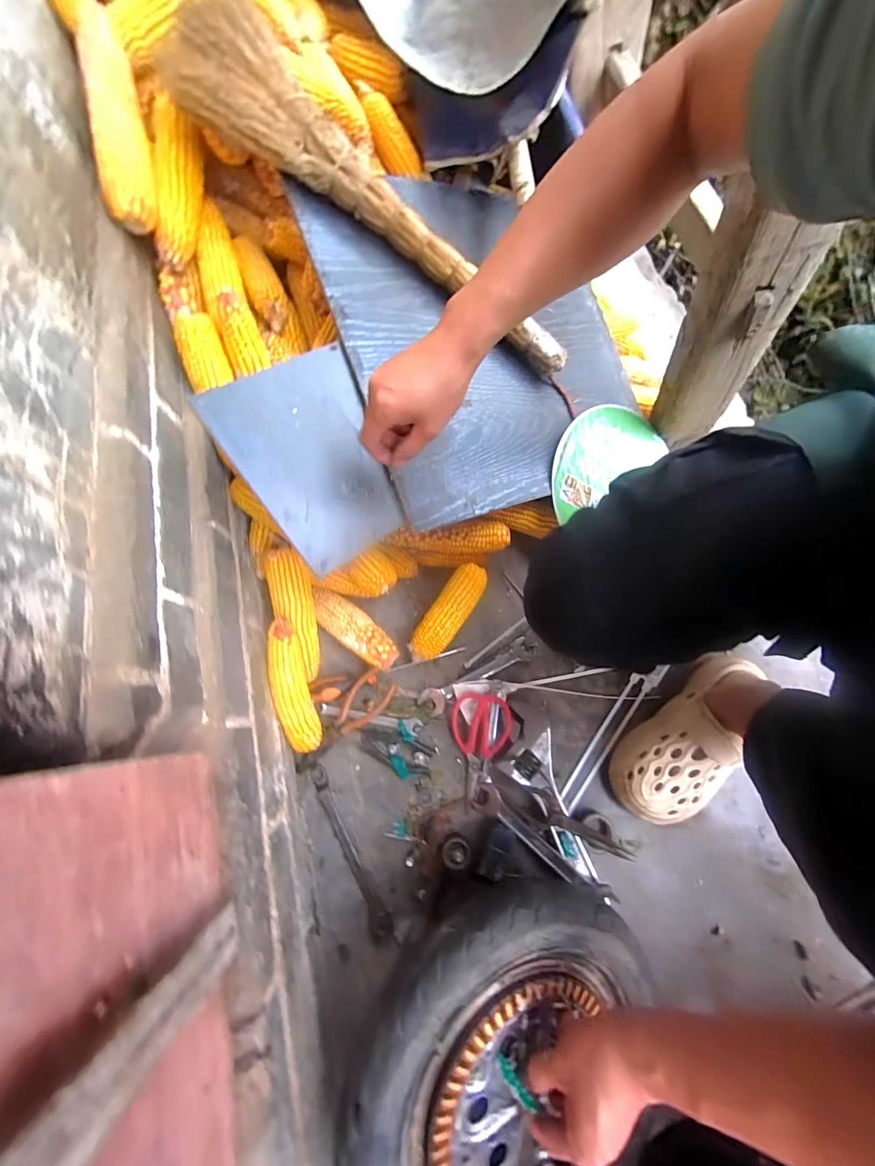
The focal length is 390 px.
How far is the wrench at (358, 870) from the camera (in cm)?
54.1
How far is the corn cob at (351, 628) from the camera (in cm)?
61.6
